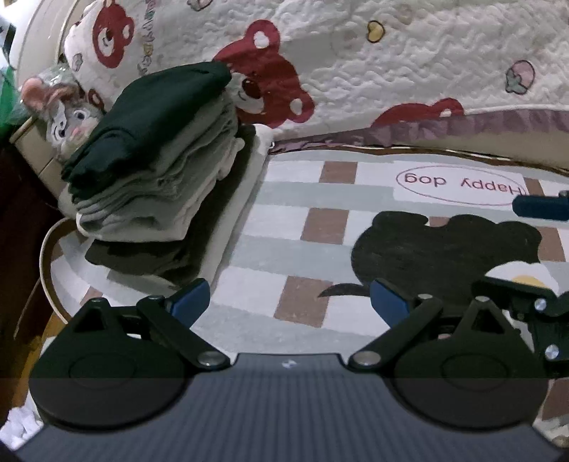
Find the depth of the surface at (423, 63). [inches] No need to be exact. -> 14
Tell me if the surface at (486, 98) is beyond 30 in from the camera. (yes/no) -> No
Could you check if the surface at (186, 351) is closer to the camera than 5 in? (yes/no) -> Yes
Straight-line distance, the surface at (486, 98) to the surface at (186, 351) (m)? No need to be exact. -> 0.56
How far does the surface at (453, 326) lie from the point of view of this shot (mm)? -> 78
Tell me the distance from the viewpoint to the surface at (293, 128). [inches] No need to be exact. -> 22
